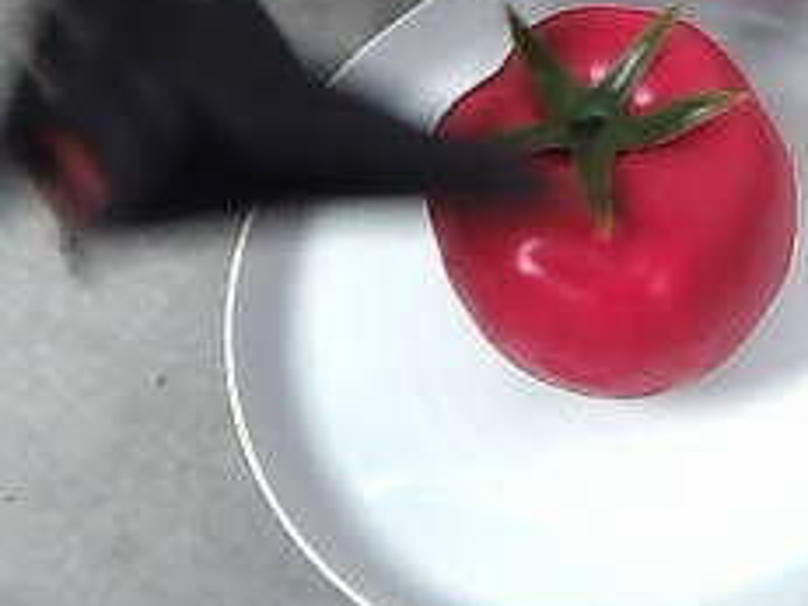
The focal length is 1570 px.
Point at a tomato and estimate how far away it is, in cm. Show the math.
Position in the image: (617, 285)
Opposite edges: (613, 8), (613, 394)
Size in the image = 394 - 8 = 386 px
True size ≈ 8.1 cm
Depth = focal length · true size / size in the image = 1570 · 8.1 / 386 = 32.9 cm
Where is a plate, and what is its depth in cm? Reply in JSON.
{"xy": [533, 530], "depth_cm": 35.6}
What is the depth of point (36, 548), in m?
0.402
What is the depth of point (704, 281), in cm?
31.7
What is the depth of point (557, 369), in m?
0.338
